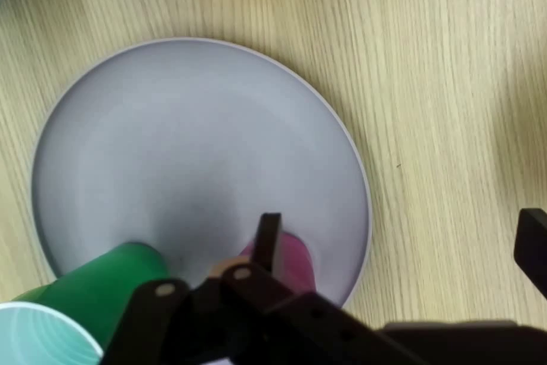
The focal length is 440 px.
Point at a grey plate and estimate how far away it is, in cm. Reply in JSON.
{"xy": [195, 141], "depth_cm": 32.9}
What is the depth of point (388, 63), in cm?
30.9
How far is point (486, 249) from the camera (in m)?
0.338
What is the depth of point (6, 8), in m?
0.322
